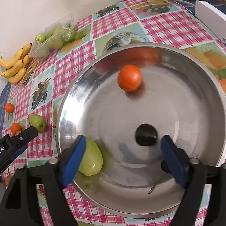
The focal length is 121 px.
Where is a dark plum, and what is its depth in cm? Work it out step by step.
Location: (146, 134)
Opposite edges: (146, 123), (146, 146)
Span in the image = 146 − 123 = 23 px
Actual span ≈ 2.7 cm
Distance from the camera = focal length × actual span / span in the image = 121 × 2.7 / 23 = 14.2 cm
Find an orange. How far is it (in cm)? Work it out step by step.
Location: (129, 77)
Opposite edges: (125, 91), (134, 65)
Span in the image = √((134 − 125)² + (91 − 65)²) = 28 px
Actual span ≈ 3.9 cm
Distance from the camera = focal length × actual span / span in the image = 121 × 3.9 / 28 = 16.9 cm
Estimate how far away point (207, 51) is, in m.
0.159
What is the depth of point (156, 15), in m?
0.228
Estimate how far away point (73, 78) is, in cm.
24.0
